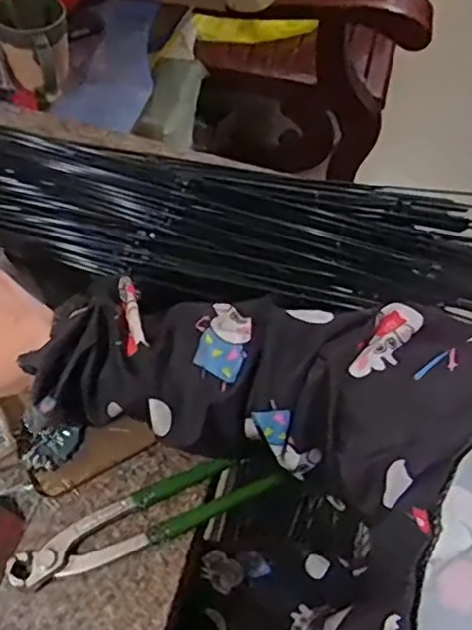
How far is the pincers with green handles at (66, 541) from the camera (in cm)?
45.6
